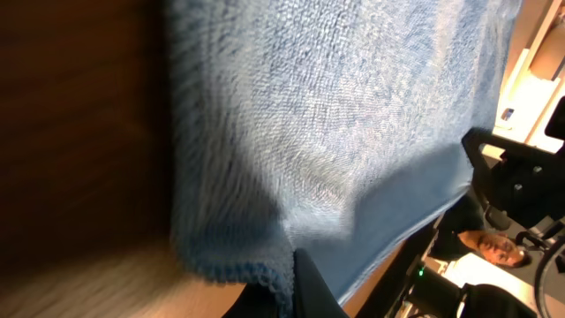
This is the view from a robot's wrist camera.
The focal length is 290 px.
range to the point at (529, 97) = 305.1 cm
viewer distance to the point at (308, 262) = 7.9 cm
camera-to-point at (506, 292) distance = 38.4 cm
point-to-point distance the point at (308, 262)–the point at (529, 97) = 402.5 cm
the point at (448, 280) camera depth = 41.4 cm
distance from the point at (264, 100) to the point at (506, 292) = 47.6 cm
